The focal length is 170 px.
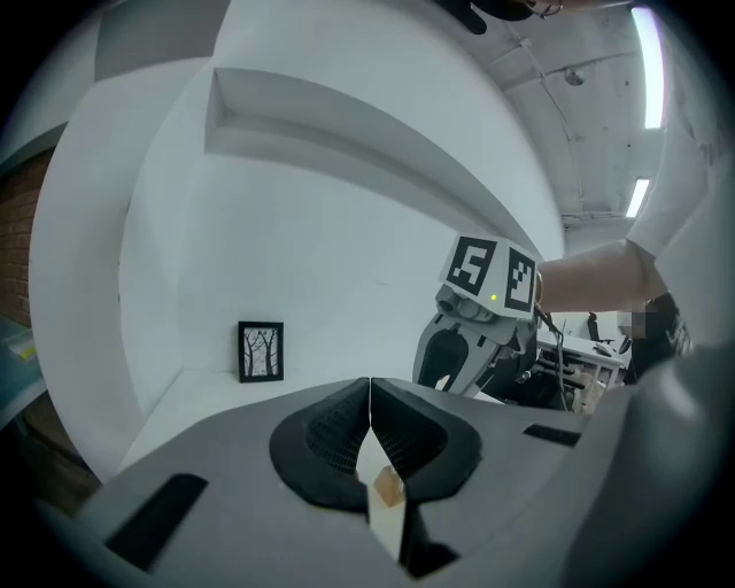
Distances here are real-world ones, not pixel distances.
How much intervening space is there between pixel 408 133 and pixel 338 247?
396 mm

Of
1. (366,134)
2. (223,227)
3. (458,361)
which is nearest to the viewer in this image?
(458,361)

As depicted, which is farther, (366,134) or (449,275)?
(366,134)

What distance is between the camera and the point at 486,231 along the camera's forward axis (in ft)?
2.83

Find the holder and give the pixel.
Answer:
(386, 490)

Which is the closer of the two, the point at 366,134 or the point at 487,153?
the point at 366,134

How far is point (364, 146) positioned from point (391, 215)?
0.832 feet

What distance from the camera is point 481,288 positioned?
13.8cm

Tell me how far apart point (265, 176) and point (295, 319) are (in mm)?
392

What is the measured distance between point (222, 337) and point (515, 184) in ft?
4.79

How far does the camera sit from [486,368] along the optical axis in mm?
142

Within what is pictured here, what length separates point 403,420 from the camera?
2.82 inches

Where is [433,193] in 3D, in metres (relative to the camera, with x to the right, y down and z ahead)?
(0.263, -0.413, 0.638)

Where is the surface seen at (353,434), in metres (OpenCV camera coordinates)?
(-0.009, 0.079, 0.080)

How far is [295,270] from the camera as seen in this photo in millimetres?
430

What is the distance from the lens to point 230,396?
0.28 meters

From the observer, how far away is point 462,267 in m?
0.17

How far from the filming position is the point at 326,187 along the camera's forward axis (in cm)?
44.2
